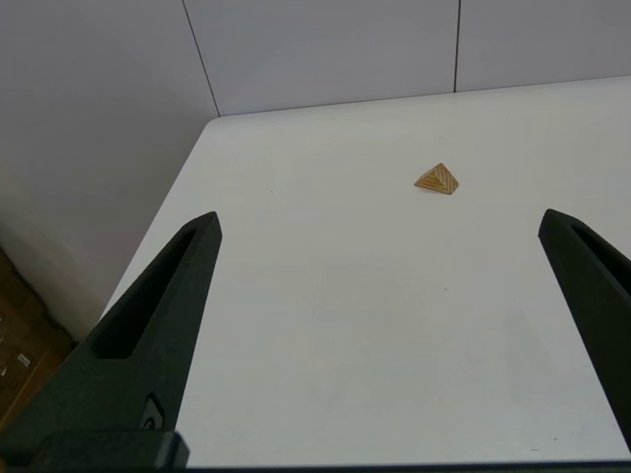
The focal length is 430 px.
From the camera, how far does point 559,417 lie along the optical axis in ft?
0.89

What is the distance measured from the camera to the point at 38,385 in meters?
1.14

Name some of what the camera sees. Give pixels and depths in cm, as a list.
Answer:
- small triangular block (437, 179): 48.0 cm

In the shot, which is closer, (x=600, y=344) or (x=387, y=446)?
(x=600, y=344)

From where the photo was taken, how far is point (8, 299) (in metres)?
1.06

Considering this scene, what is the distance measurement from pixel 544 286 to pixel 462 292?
73 millimetres

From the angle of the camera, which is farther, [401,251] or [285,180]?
[285,180]

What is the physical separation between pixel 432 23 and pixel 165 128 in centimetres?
47.6

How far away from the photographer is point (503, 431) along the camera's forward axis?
27.1 cm

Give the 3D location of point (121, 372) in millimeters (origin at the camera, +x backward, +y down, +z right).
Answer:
(-72, 22, -32)

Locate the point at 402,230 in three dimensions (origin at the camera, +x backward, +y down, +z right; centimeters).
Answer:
(-44.3, -0.7, 9.3)

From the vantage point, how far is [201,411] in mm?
322

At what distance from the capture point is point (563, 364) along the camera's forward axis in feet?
0.98

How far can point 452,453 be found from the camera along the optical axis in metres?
0.27

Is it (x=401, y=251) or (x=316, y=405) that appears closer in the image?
(x=316, y=405)

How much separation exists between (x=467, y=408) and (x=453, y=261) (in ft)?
0.49

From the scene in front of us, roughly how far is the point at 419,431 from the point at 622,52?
691 mm

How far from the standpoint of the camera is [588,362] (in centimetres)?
29.6
